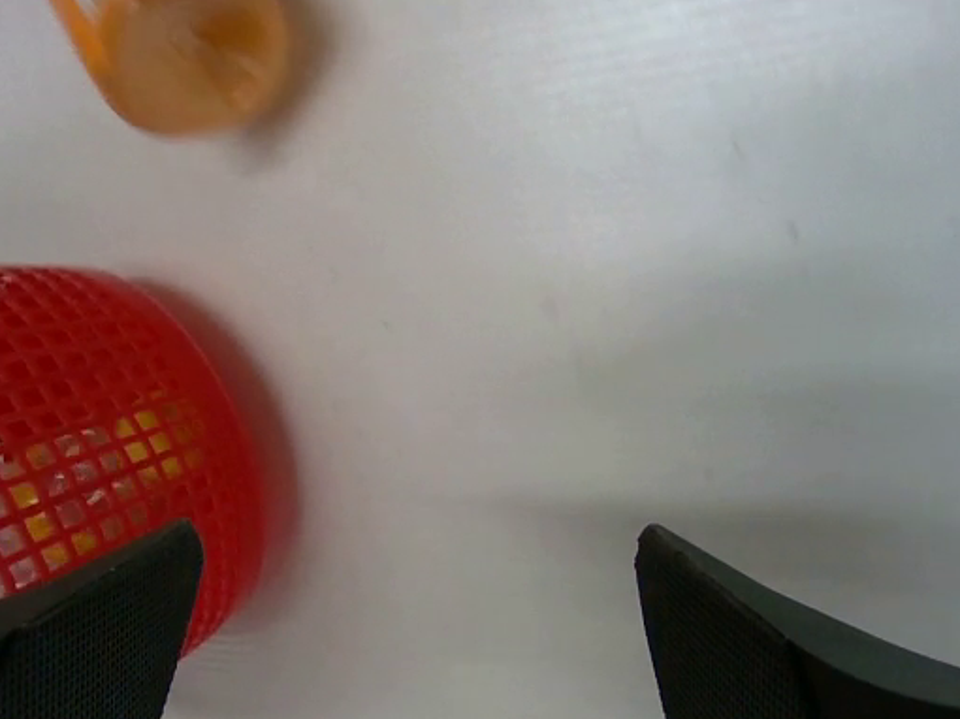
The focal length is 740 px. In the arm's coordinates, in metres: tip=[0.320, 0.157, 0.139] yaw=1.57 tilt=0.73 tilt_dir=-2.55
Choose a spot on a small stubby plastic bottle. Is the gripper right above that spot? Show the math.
Small stubby plastic bottle: pixel (187, 61)
Spot straight below the gripper: (592, 405)
Gap right in the picture ~ -0.135 m
Gap up in the picture ~ 0.113 m
Picture right, in the arm's axes = (cos(yaw), sin(yaw)) = (cos(1.57), sin(1.57)) = (0.001, 1.000)
Picture up, in the arm's axes = (-sin(yaw), cos(yaw)) = (-1.000, 0.001)
Move = gap right * picture right + gap up * picture up = -0.135 * (0.001, 1.000) + 0.113 * (-1.000, 0.001) = (-0.113, -0.135) m
Goal = tip + move = (0.320, 0.157) + (-0.113, -0.135) = (0.207, 0.022) m
Distance to move = sqrt((-0.113)**2 + (-0.135)**2) = 0.176 m
Lined up (within 0.02 m)? 0.176 >= 0.02, so no
